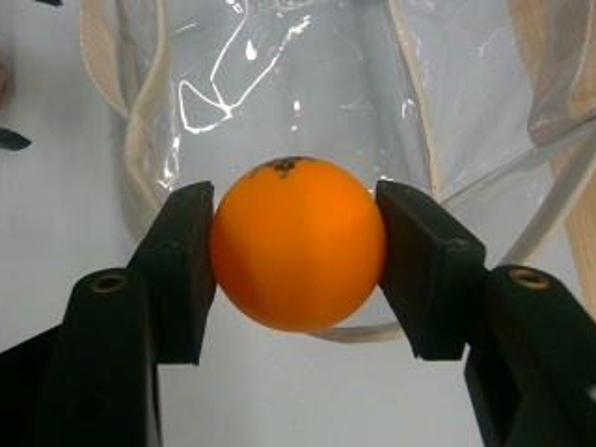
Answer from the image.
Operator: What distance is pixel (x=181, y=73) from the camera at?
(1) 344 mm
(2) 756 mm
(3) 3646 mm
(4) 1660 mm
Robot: 1
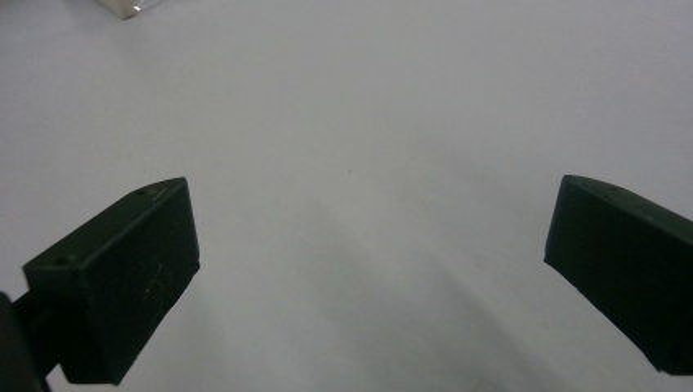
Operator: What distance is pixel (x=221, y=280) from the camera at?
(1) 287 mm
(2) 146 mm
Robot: 2
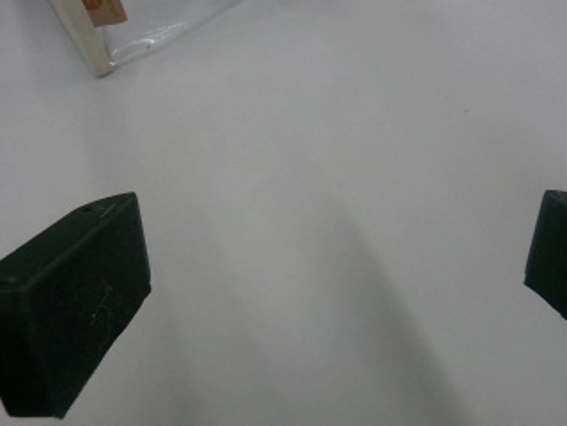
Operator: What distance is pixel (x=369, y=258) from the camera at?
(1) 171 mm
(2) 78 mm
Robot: 1
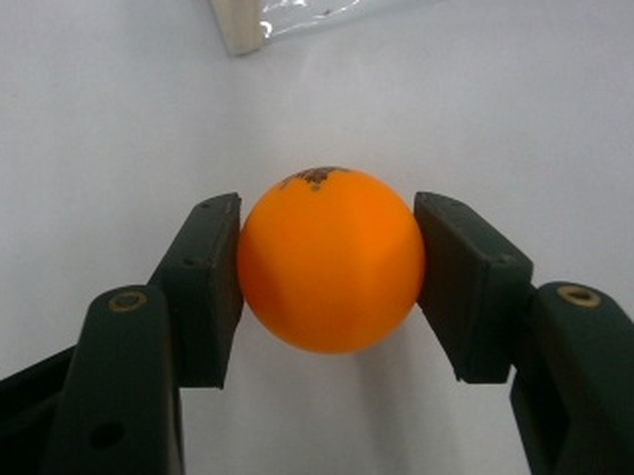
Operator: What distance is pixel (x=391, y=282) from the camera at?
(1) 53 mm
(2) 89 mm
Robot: 2
